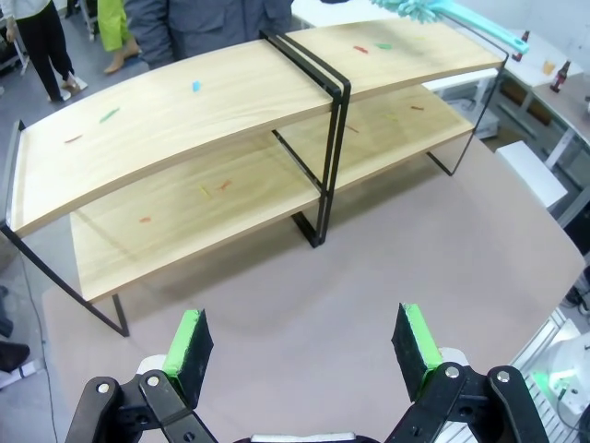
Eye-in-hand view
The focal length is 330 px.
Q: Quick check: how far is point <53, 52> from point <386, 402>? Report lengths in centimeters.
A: approx. 267.1cm
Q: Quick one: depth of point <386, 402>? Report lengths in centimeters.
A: approx. 50.0cm
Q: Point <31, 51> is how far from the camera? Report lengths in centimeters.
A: approx. 146.5cm
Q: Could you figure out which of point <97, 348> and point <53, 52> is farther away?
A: point <53, 52>
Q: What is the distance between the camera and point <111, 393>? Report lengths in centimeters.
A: approx. 8.0cm
